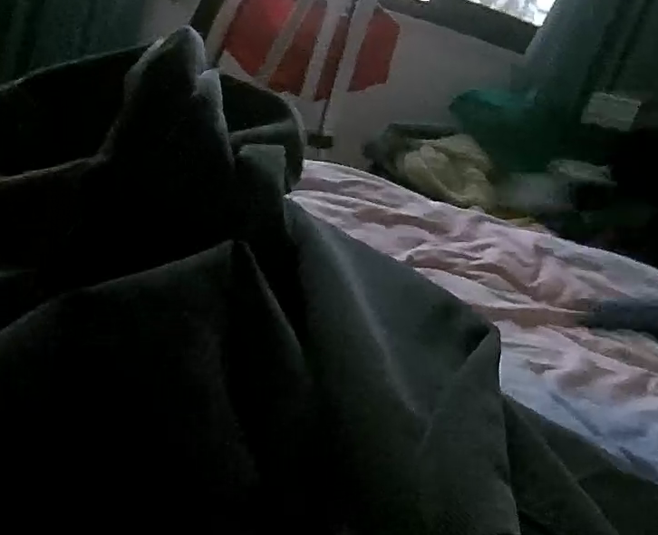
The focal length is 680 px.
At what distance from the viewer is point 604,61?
167.5 cm

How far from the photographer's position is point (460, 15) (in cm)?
184.3

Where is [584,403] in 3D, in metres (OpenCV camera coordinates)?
(0.192, 0.100, 0.480)

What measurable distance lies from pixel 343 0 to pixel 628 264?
845 mm

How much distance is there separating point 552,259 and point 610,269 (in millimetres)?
87

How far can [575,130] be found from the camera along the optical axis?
1.70 metres

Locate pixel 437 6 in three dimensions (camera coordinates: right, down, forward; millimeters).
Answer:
(273, -761, 1847)

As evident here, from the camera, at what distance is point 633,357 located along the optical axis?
574 mm

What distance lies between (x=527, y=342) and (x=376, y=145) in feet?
3.82

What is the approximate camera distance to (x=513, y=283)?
659 millimetres

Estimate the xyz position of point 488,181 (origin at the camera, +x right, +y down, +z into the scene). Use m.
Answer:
(0.370, -0.210, 1.582)

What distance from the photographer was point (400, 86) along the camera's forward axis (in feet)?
5.95

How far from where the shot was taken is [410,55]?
181.1 cm

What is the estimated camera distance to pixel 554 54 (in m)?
1.67

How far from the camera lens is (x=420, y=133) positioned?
165.7cm
